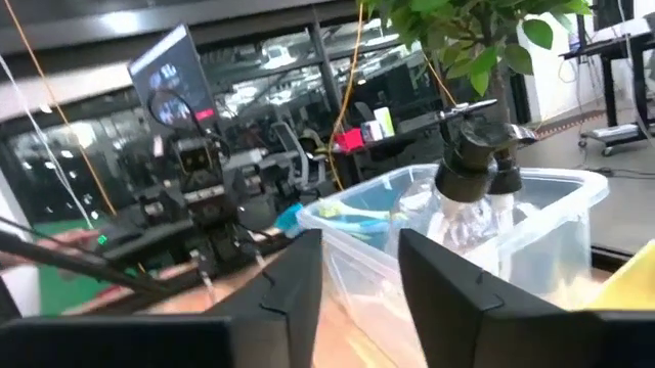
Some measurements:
In this image, the depth of the point at column 63, row 91 is roughly 2.98 m.
Seen from the camera, the point at column 313, row 186 lies at a depth of 3.46 m.
The point at column 624, row 72 appears at a camera distance of 3.06 m.
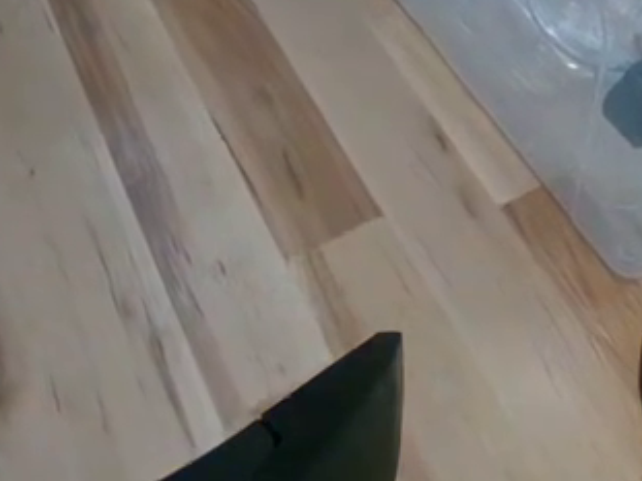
In this image, the depth of the point at column 87, row 250 is roughly 0.29 m.
Seen from the camera, the point at column 269, row 95 lies at a depth of 0.32 m.
The point at column 349, row 426 appears at a camera distance of 0.07 m.
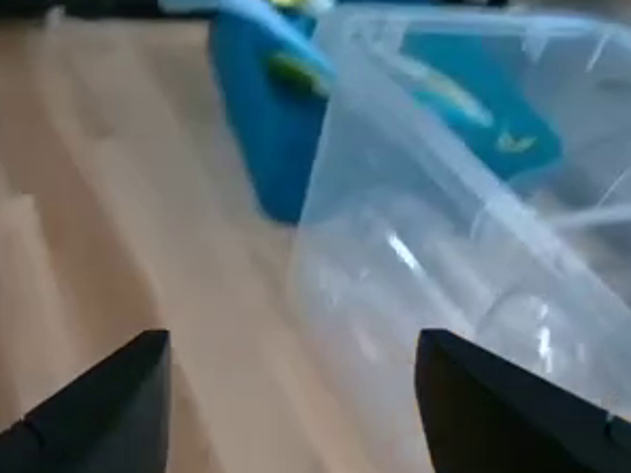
In this image, the depth of the point at column 165, row 207 is roughly 0.39 m.
Seen from the camera, the point at column 474, row 327 lies at a depth of 0.24 m.
The point at column 615, row 465 appears at a camera distance of 0.07 m.
